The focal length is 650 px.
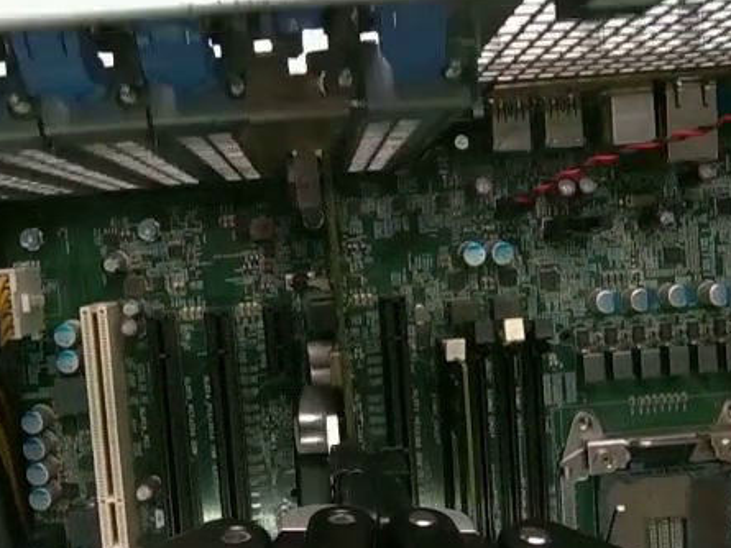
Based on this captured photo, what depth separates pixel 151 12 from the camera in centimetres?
8.0

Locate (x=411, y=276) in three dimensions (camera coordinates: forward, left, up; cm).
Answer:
(23.3, -1.6, -0.1)

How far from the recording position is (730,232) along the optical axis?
0.792 feet

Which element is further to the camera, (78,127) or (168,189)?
(168,189)

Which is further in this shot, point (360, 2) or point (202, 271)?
point (202, 271)

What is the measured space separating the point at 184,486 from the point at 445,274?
120 millimetres

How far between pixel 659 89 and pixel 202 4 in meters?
0.175

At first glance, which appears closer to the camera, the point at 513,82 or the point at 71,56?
the point at 71,56

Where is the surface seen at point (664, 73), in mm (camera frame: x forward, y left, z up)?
(199, -90, 61)

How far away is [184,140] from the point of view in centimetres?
13.6

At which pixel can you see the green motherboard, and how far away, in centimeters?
[625, 284], 23.8 centimeters

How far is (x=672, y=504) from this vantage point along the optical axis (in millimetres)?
240

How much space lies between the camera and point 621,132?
210mm

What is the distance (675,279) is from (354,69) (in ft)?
0.556

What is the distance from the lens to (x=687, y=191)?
240mm

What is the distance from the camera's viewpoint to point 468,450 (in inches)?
9.15

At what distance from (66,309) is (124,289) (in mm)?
22

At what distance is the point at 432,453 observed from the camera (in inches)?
9.20
